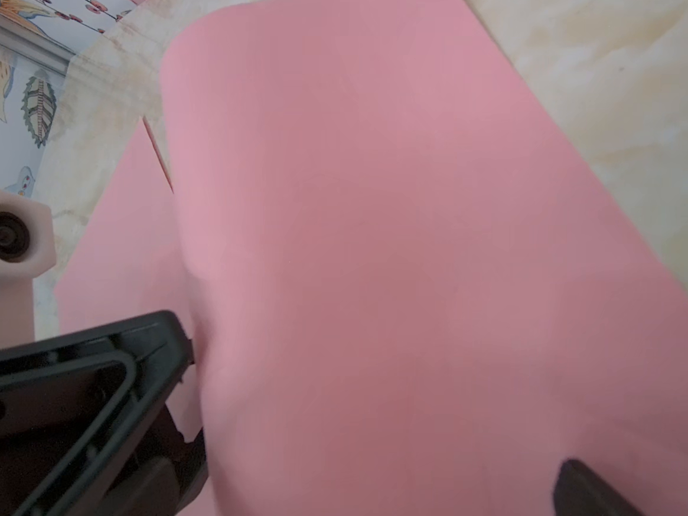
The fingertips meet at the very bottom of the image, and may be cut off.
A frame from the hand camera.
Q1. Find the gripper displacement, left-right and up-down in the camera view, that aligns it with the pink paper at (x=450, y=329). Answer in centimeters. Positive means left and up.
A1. (-2.4, +2.0)

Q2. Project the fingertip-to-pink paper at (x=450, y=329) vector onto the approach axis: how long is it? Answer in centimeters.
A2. 3.3

